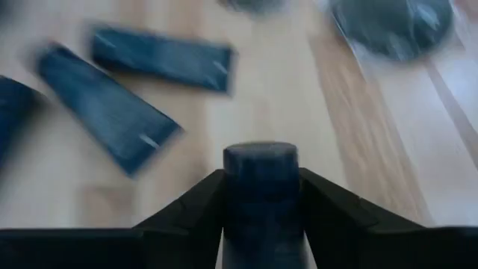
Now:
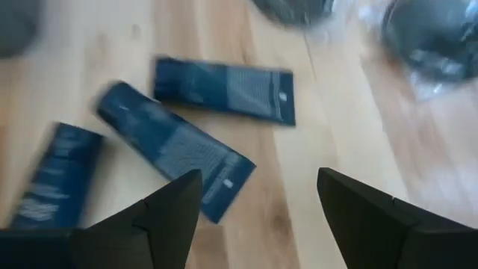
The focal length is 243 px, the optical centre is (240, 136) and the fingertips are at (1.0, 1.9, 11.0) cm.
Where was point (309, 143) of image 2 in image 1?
[242, 112]
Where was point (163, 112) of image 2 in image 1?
[93, 73]
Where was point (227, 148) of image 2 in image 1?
[151, 107]
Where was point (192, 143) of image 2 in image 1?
[117, 101]
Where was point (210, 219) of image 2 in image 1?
[122, 171]
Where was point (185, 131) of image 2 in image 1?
[112, 91]
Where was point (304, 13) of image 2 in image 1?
out of view
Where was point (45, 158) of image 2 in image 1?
out of view
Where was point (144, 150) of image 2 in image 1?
[72, 106]
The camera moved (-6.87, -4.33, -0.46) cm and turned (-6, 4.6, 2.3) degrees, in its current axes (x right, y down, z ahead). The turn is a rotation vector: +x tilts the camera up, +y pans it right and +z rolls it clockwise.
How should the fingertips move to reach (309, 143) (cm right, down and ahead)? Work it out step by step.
Same point in image 1: (242, 112)
Lens distortion: small
With the camera's turn undone = (242, 112) rotated by (6, -4.6, -2.3) degrees = (221, 86)
Parallax in x = 221 − 309 = -88 px
Pixels from centre = 221 − 240 = -19 px
Depth = (focal length × move right − pixels from centre × move ahead) ÷ parallax = (243 × (-6.87) − (-19) × (-0.46)) ÷ (-88) = (-1669.41 − 8.74) ÷ (-88) = -1678.15 ÷ (-88) = 19.1 cm
Right of the camera = (x − centre x) × depth ÷ focal length = (309 − 240) × 19.1 ÷ 243 = 5.4 cm
Down from the camera = (y − centre y) × depth ÷ focal length = (143 − 136) × 19.1 ÷ 243 = 0.6 cm
From the fingertips = (right, down, depth) − fingertips = (5.4, 0.6, 19.1) − (1.0, 1.9, 11.0) = (4.4, -1.3, 8.1) cm
Between the fingers? no
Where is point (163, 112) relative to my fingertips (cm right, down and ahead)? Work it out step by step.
Same point in image 1: (93, 73)
Lens distortion: small
With the camera's turn undone = (93, 73) rotated by (6, -4.6, -2.3) degrees = (56, 48)
Parallax in x = 56 − 163 = -107 px
Pixels from centre = 56 − 240 = -184 px
Depth = (focal length × move right − pixels from centre × move ahead) ÷ parallax = (243 × (-6.87) − (-184) × (-0.46)) ÷ (-107) = (-1669.41 − 84.64) ÷ (-107) = -1754.05 ÷ (-107) = 16.4 cm
Right of the camera = (x − centre x) × depth ÷ focal length = (163 − 240) × 16.4 ÷ 243 = -5.2 cm
Down from the camera = (y − centre y) × depth ÷ focal length = (112 − 136) × 16.4 ÷ 243 = -1.6 cm
From the fingertips = (right, down, depth) − fingertips = (-5.2, -1.6, 16.4) − (1.0, 1.9, 11.0) = (-6.2, -3.5, 5.4) cm
Between the fingers? no
